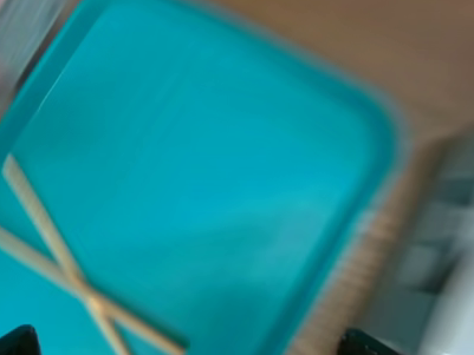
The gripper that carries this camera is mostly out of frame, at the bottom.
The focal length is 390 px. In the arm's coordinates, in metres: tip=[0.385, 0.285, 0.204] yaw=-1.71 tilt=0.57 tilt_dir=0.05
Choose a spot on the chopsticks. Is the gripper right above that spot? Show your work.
Chopsticks: at (66, 274)
Spot straight below the gripper: (220, 285)
Error right in the image ≈ -0.126 m
Error up in the image ≈ 0.007 m
Image right, in the arm's axes = (cos(yaw), sin(yaw)) = (cos(-1.71), sin(-1.71)) = (-0.139, -0.990)
Image up, in the arm's axes = (-sin(yaw), cos(yaw)) = (0.990, -0.139)
Move = error right × image right + error up × image up = -0.126 × (-0.139, -0.990) + 0.007 × (0.990, -0.139) = (0.024, 0.124) m
New position = tip + move = (0.385, 0.285) + (0.024, 0.124) = (0.409, 0.409) m
Distance to move = √(0.024² + 0.124²) = 0.126 m
Lined up (within 0.02 m)? 0.126 ≥ 0.02, so no
